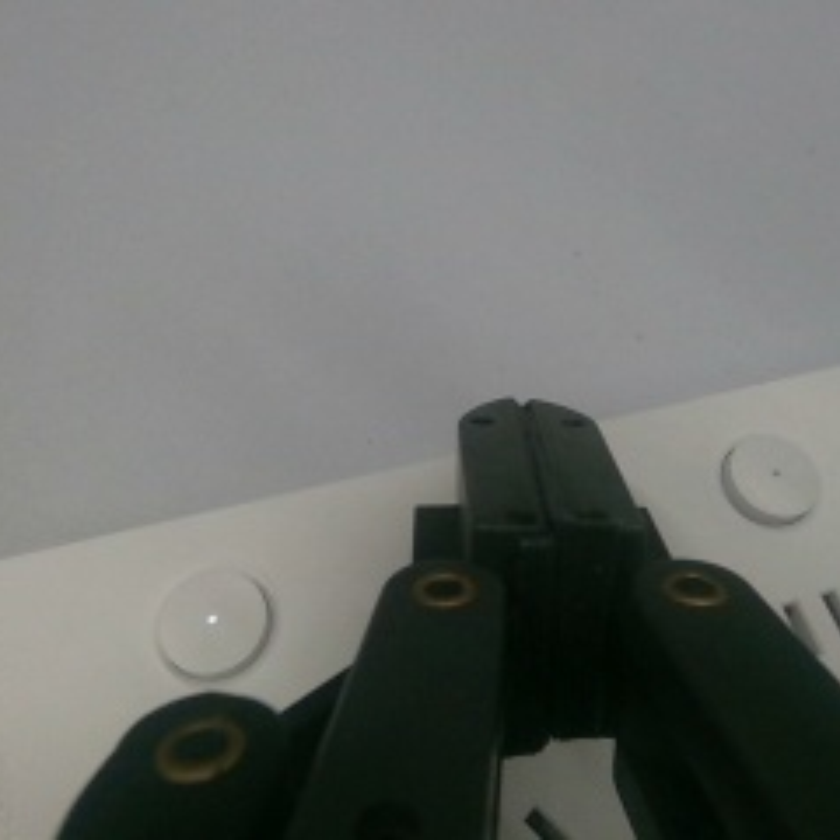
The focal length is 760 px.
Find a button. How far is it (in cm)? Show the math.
Pixel: (211, 621)
Edge pixels: (159, 624), (267, 624)
Size in the image = 267 − 159 = 108 px
Physical size ≈ 1.4 cm
Depth = focal length × physical size / size in the image = 760 × 1.4 / 108 = 9.9 cm
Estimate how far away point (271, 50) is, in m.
0.209
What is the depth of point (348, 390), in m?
0.156
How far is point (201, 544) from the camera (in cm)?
10.6
